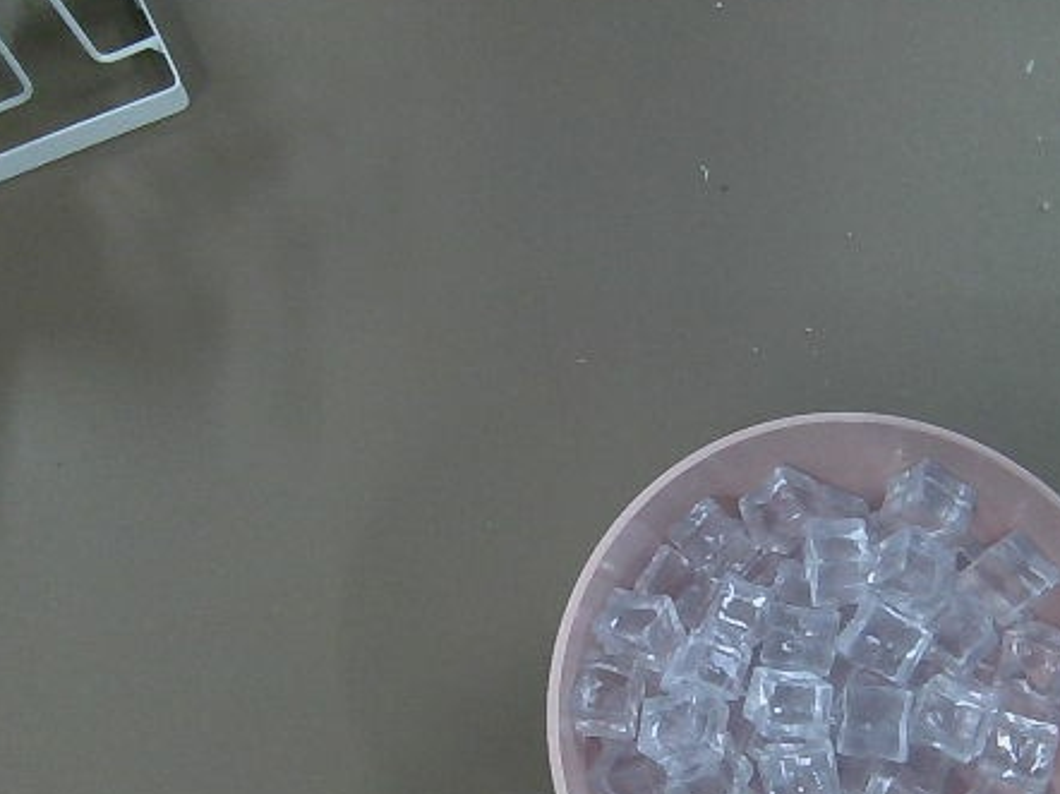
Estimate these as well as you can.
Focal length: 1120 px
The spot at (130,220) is 0.0 cm above the tabletop.
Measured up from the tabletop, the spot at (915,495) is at 8.1 cm.
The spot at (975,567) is 7.2 cm above the tabletop.
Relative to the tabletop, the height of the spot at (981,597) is 7.1 cm.
